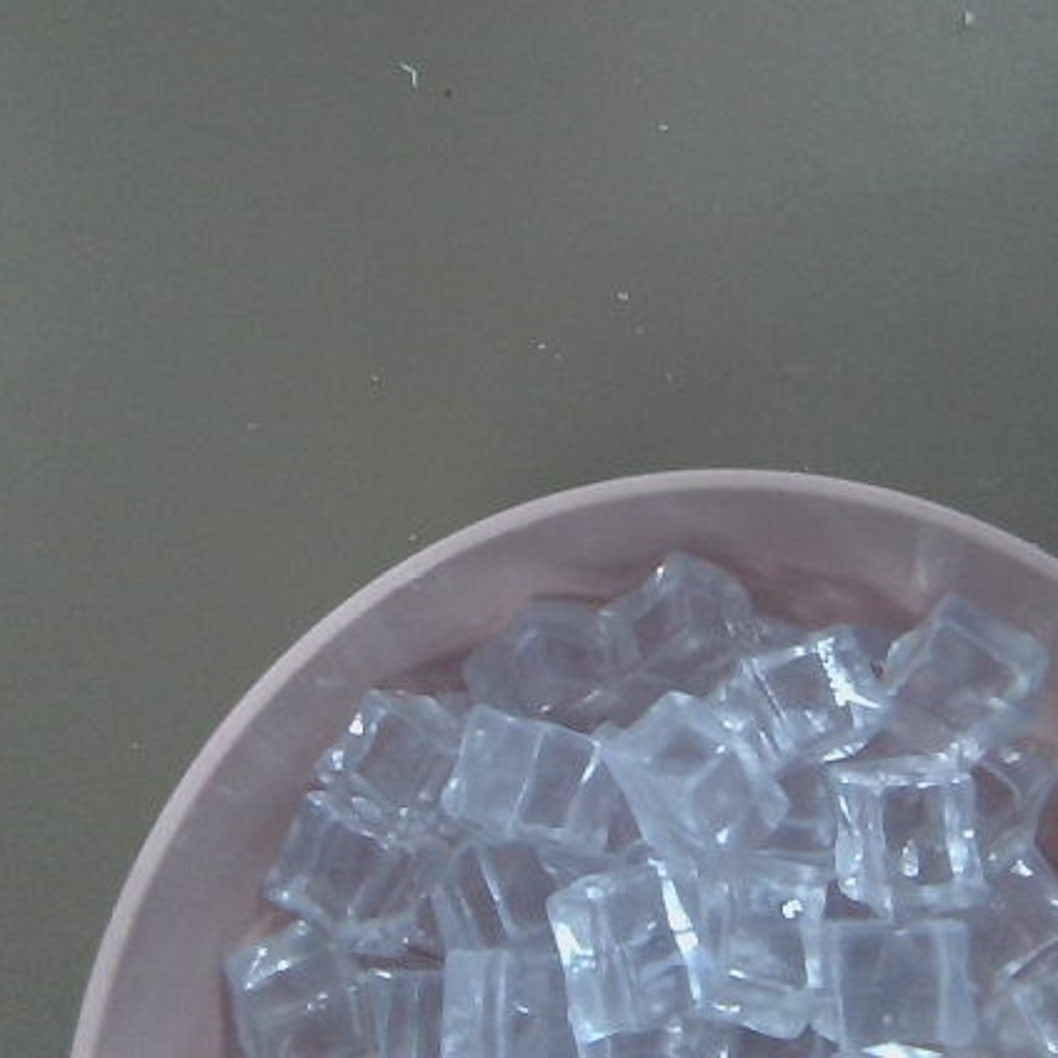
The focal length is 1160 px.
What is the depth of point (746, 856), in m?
0.21
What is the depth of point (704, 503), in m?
0.20
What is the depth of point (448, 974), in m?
0.21
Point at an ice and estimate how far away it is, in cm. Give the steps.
Position in the image: (701, 794)
Opposite edges: (646, 714), (736, 849)
Span in pixels = √((736 − 646)² + (849 − 714)²) = 162 px
True span ≈ 2.9 cm
Depth = focal length × true span / span in pixels = 1160 × 2.9 / 162 = 20.8 cm
